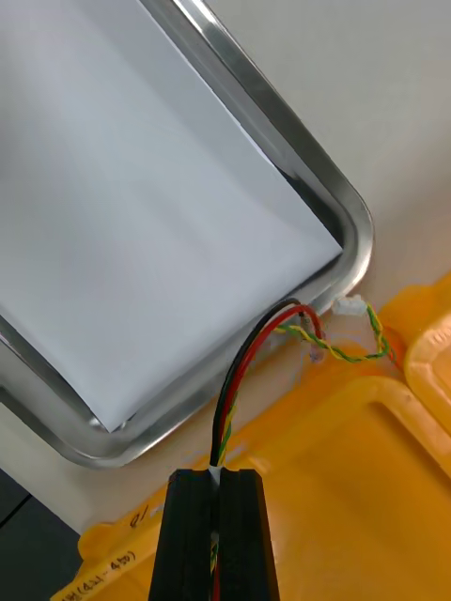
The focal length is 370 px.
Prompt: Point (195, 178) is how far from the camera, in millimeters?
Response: 230 mm

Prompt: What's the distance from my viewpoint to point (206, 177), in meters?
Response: 0.230 m

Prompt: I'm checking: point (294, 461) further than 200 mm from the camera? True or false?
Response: true

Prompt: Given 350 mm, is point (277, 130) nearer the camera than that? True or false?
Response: true

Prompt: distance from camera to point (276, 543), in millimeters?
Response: 303 mm

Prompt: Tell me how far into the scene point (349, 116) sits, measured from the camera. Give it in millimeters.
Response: 220 mm

